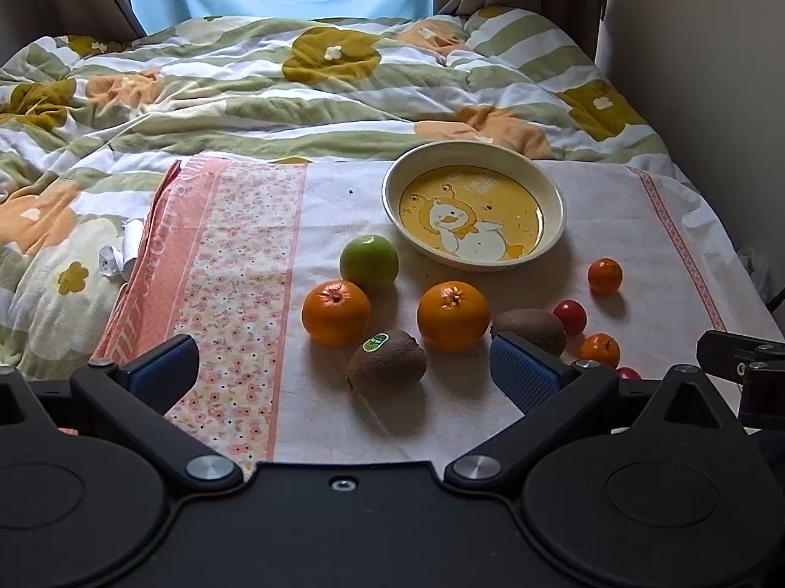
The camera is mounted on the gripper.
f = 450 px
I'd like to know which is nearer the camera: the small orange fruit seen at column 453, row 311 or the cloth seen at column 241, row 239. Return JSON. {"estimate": "small orange fruit"}
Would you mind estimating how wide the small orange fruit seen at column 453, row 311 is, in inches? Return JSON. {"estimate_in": 2.3}
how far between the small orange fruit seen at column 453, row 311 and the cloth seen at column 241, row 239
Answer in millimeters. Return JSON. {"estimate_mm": 241}
